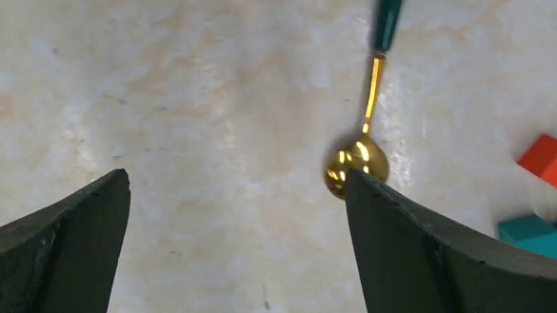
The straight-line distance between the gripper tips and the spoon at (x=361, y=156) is 14 cm.
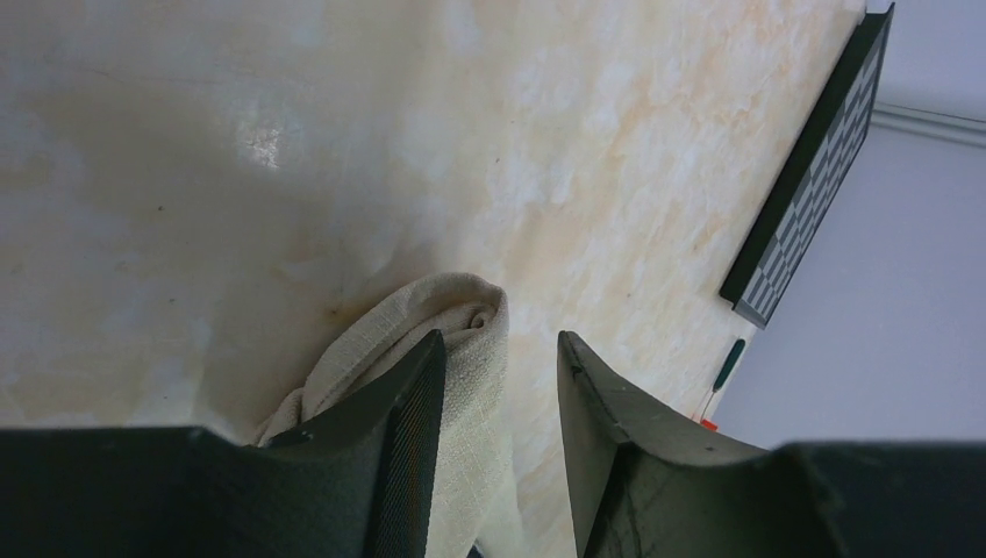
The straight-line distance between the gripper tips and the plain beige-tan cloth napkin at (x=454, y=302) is 2 cm.
